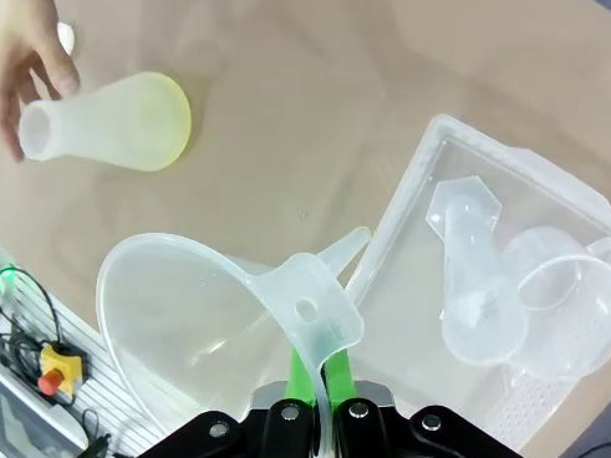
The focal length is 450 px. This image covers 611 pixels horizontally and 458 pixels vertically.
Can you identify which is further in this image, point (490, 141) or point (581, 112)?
point (581, 112)

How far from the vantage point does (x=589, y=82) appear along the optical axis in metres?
0.33

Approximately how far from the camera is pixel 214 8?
411mm

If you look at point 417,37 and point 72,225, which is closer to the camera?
point 417,37

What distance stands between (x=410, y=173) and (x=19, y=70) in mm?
330

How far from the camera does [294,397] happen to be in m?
0.11

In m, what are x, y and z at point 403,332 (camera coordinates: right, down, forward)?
(0.097, 0.102, 0.429)

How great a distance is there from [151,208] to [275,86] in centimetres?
19.6

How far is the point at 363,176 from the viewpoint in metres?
0.41

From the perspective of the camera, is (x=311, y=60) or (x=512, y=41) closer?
(x=512, y=41)

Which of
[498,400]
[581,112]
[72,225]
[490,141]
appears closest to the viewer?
[490,141]

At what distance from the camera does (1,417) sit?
0.87 meters

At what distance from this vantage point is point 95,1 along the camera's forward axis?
1.472 ft

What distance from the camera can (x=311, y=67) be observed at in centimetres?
39.9

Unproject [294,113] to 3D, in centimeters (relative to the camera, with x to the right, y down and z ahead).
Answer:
(-1.0, -10.8, 41.4)

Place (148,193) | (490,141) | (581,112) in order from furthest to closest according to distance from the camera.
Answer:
(148,193), (581,112), (490,141)

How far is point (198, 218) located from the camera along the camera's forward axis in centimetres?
46.9

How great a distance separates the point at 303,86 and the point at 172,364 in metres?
0.31

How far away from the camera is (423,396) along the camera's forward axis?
437 mm

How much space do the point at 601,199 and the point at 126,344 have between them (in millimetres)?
321

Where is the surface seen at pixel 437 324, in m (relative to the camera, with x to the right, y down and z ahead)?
(0.128, 0.092, 0.417)

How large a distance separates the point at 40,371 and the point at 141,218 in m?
0.60

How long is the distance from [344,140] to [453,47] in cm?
13.0
